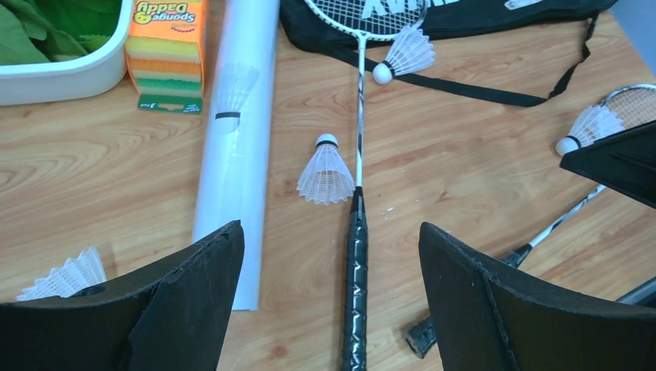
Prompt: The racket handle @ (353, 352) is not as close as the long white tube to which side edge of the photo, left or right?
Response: left

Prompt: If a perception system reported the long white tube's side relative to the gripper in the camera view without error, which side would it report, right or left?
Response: left

